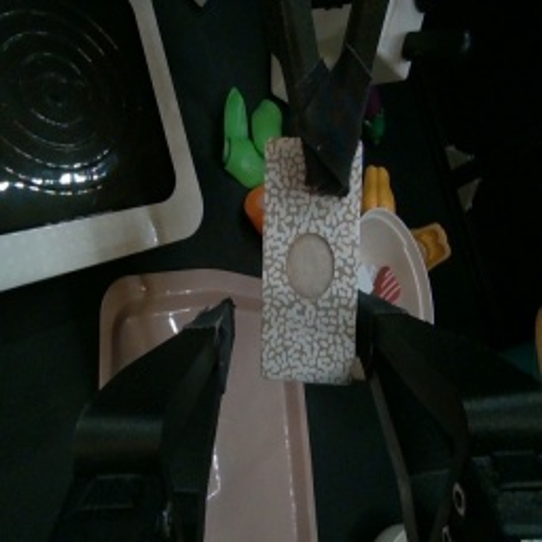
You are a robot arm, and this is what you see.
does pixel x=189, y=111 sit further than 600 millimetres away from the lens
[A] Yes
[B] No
B

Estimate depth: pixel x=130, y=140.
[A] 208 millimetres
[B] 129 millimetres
A

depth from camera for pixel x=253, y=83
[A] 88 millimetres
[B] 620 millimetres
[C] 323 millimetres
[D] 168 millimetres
C

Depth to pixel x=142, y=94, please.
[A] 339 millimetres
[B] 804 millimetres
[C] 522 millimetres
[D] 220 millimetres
D

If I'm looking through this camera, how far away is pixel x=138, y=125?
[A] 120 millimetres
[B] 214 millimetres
B

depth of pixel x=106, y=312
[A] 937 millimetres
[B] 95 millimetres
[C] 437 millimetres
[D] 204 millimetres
D

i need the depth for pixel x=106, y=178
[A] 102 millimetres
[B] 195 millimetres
B

